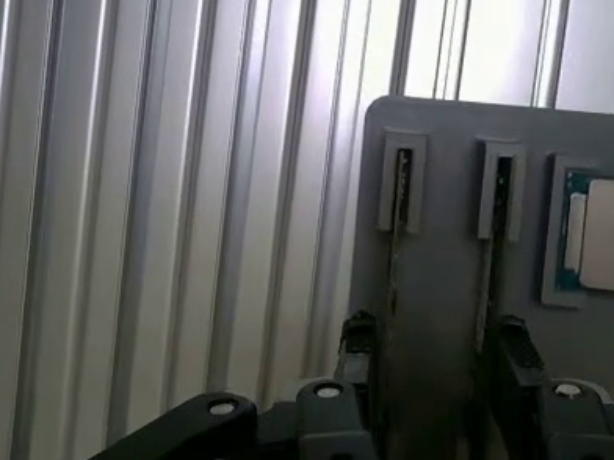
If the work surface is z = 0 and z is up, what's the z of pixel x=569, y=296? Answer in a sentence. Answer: Its height is 1.5 cm.
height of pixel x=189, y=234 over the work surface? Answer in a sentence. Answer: It's 0.0 cm up.
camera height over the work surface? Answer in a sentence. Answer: It's 24.8 cm up.
